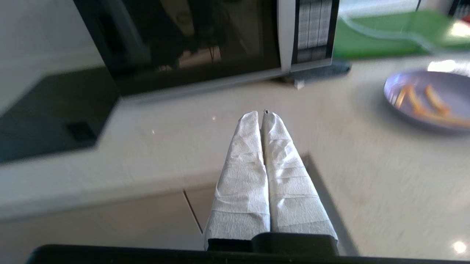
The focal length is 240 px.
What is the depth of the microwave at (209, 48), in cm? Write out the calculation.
Physical span ≈ 48.8 cm
Endpoints: (97, 48), (332, 48)
Span in pixels = 332 − 97 = 235 px
Depth = focal length × physical span / span in pixels = 240 × 48.8 / 235 = 49.8 cm
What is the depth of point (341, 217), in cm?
30.1
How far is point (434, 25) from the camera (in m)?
0.672
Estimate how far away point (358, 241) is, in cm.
27.4
